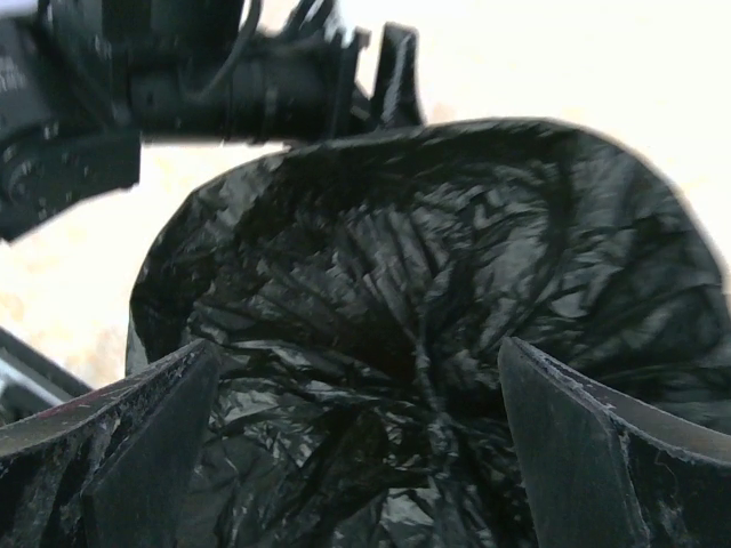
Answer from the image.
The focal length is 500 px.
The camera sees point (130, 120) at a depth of 210 millimetres.
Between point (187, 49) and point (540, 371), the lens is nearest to point (540, 371).
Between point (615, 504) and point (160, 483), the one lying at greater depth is point (160, 483).
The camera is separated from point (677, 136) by 463 millimetres.
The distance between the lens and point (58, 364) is 575 millimetres.
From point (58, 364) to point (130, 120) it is 479 millimetres.
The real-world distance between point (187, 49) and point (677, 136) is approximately 450 millimetres.
